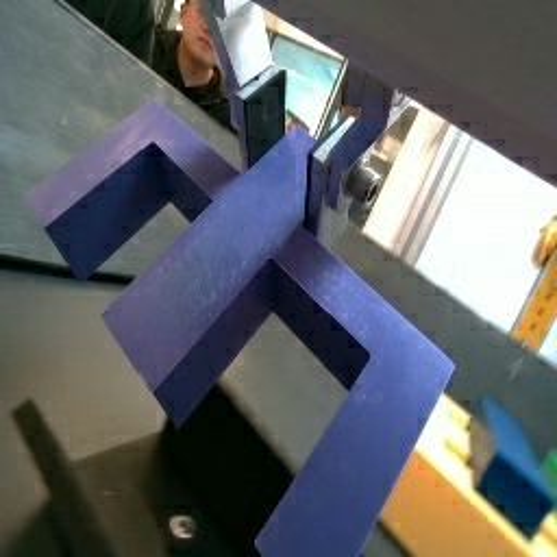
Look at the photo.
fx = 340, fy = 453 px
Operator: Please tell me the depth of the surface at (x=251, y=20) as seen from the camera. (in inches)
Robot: around 4.9 inches
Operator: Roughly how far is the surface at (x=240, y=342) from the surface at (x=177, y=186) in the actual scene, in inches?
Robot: around 2.5 inches
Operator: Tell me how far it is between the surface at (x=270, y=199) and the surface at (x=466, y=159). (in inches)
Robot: around 24.0 inches
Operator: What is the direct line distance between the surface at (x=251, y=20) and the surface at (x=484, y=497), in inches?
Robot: around 10.3 inches
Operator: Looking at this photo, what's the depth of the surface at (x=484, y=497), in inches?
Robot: around 9.1 inches
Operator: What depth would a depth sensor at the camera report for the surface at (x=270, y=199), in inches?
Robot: around 5.1 inches
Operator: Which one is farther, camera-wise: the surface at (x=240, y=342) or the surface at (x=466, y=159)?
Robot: the surface at (x=466, y=159)
